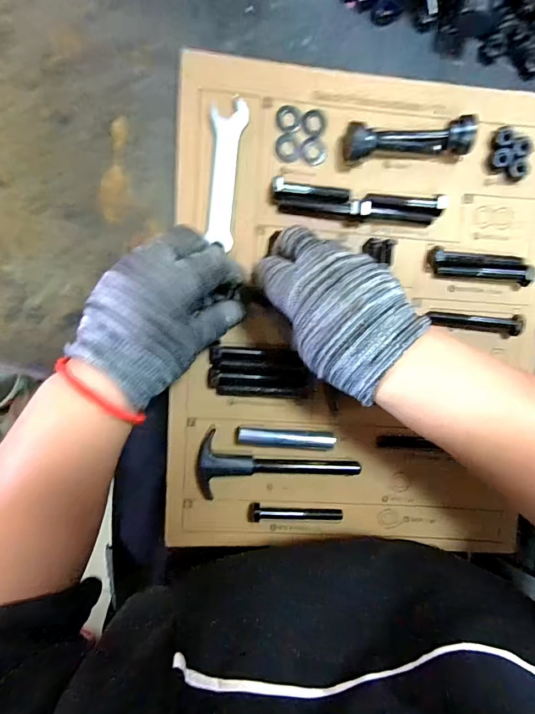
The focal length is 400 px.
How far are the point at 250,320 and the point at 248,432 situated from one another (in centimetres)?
8.9

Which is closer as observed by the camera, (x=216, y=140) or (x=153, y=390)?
(x=153, y=390)

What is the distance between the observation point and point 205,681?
18.9 cm

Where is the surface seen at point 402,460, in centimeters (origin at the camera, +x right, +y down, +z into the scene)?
(11.7, 9.0, 34.0)

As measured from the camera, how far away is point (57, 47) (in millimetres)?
317

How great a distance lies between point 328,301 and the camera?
23.8cm

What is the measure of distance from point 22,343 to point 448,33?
0.41 metres

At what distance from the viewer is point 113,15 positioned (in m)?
0.32

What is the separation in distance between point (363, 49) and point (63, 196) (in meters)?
0.26

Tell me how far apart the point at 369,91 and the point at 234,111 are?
0.347 feet

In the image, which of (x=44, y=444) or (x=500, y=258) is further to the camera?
(x=500, y=258)

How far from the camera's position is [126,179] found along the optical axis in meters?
0.32

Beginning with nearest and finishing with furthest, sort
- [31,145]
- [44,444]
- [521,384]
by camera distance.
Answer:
[521,384], [44,444], [31,145]

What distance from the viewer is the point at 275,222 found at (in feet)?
1.07

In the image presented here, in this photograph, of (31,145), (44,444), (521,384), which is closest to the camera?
(521,384)

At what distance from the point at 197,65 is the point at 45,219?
161 millimetres

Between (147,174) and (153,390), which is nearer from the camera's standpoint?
(153,390)

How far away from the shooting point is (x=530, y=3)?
0.32m

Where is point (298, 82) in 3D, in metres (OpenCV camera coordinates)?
(0.024, -0.206, 0.323)

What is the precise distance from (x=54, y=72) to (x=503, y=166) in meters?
0.35

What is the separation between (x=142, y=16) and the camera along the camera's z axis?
12.59 inches

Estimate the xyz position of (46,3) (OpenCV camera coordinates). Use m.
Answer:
(-0.159, -0.253, 0.316)

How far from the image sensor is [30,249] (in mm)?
322
